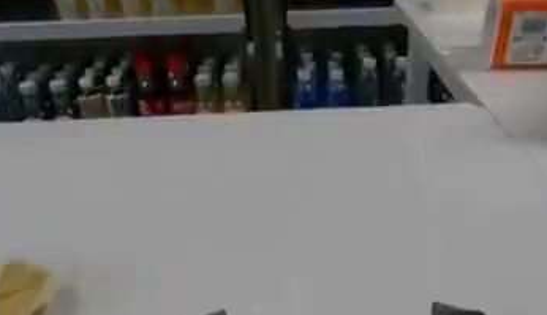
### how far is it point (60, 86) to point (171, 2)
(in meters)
0.360 m

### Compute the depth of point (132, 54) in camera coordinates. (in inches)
58.2 in

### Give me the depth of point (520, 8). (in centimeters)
63.1 cm

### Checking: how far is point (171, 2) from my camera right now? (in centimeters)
128.1 cm

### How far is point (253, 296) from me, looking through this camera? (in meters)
0.322 m

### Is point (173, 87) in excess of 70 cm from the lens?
yep

